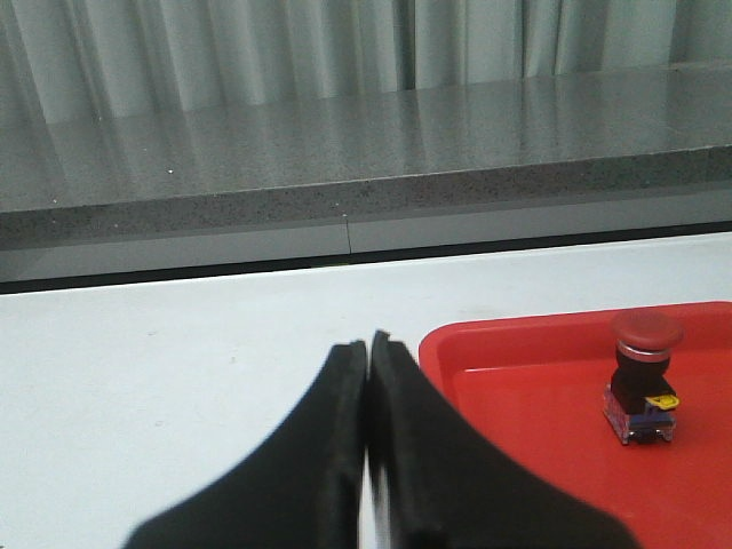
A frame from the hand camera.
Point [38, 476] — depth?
The camera is 37.4 cm from point [38, 476].
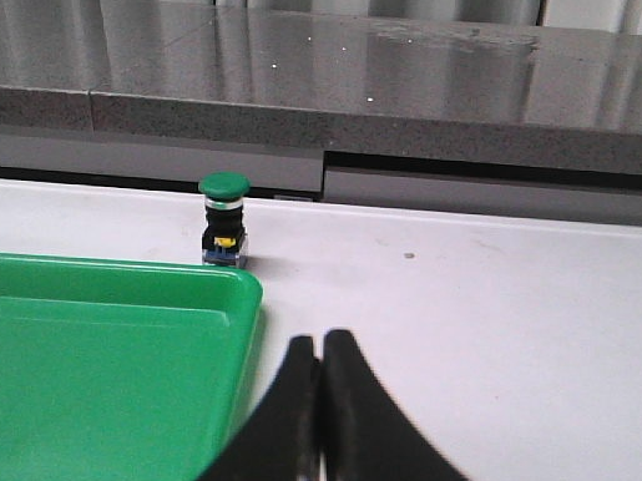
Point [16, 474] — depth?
The camera is 32.0 cm from point [16, 474].
